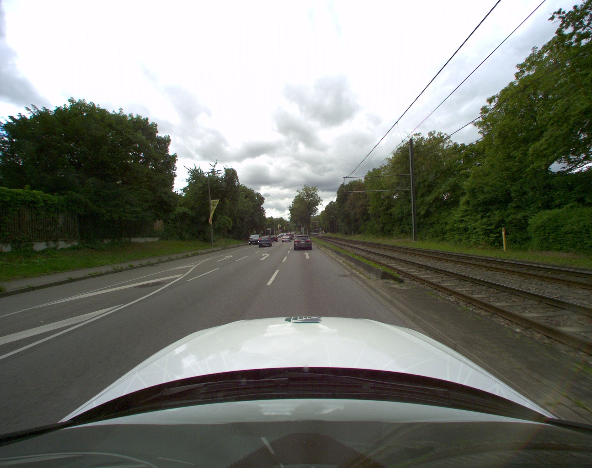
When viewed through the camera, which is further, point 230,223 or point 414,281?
point 230,223

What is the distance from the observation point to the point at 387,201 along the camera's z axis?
3115 cm

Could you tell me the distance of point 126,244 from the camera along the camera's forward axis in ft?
65.4

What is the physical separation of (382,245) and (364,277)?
19989mm

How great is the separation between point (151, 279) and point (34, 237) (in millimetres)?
10259

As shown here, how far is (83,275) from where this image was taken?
10.2 metres

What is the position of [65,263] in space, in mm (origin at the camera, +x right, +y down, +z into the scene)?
(-12819, 1676, 12102)

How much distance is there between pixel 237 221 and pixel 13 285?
137 feet

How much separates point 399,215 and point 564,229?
1730 centimetres

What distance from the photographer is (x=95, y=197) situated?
57.3 feet

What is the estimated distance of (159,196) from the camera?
20183 mm

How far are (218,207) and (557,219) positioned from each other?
33186 mm

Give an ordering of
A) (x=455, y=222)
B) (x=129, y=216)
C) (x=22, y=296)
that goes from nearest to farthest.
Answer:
(x=22, y=296)
(x=129, y=216)
(x=455, y=222)

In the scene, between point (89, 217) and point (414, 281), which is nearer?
point (414, 281)

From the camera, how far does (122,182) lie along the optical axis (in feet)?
60.8

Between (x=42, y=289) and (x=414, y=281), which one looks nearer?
(x=414, y=281)

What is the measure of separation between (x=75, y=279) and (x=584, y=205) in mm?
23742

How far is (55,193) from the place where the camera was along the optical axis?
1478 centimetres

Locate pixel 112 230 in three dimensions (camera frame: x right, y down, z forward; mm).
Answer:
(-16115, -172, 18964)

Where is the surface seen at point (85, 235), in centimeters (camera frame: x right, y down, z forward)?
(-1600, 18, 1655)

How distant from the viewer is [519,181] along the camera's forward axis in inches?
541

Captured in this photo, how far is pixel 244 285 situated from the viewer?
22.1ft

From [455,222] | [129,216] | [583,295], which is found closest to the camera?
[583,295]
